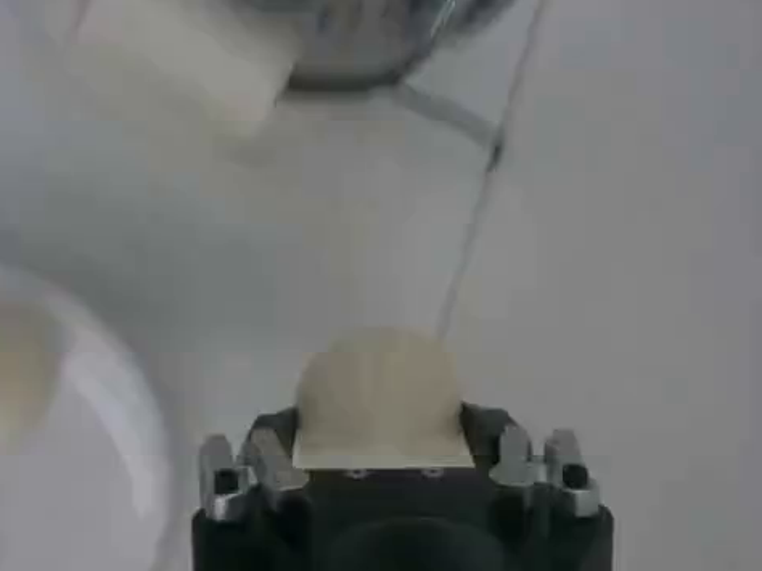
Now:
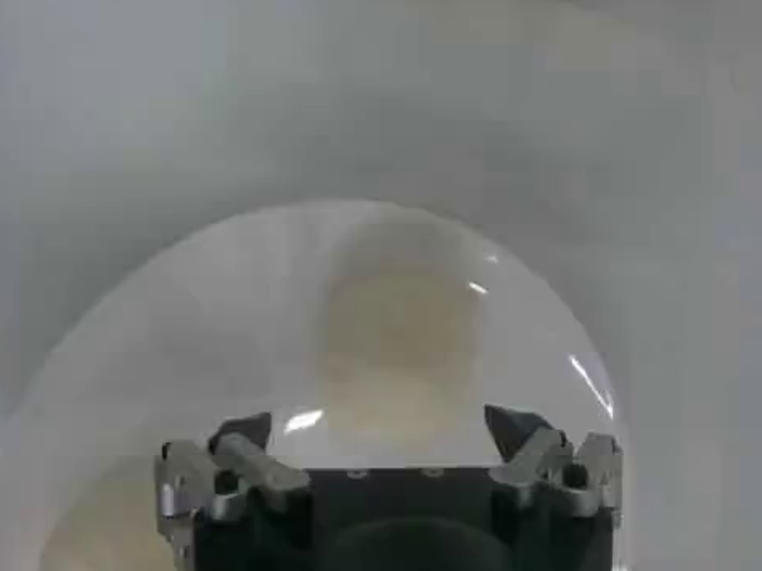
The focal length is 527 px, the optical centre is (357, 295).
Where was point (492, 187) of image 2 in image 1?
[118, 275]
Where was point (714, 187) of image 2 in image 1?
[310, 316]
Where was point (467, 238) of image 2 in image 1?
[60, 308]
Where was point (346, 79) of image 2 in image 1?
[11, 165]
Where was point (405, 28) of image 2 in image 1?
[78, 142]
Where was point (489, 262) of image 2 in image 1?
[78, 330]
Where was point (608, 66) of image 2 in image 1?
[245, 211]
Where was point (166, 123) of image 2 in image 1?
out of view
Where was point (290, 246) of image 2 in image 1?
out of view
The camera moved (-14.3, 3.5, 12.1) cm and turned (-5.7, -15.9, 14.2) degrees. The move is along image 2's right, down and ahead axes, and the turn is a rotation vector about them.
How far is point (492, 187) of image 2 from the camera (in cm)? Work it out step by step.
Match in image 1: (118, 275)
Lens distortion: small
Without the rotation = (118, 275) rotated by (5.7, 15.9, -14.2) degrees = (272, 264)
Shift in x = 272 - 492 = -220 px
Pixels from centre = 272 - 357 = -85 px
Depth = (focal length * move right - pixels from centre * move ahead) / shift = (527 * (-14.3) - (-85) * 12.1) / (-220) = (-7536.1 - (-1028.5)) / (-220) = -6507.6 / (-220) = 29.6 cm
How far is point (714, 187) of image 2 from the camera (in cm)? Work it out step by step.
Match in image 1: (310, 316)
Lens distortion: small
Without the rotation = (310, 316) rotated by (5.7, 15.9, -14.2) degrees = (456, 256)
Shift in x = 456 - 714 = -258 px
Pixels from centre = 456 - 357 = 99 px
Depth = (focal length * move right - pixels from centre * move ahead) / shift = (527 * (-14.3) - 99 * 12.1) / (-258) = (-7536.1 - 1197.9) / (-258) = -8734 / (-258) = 33.9 cm
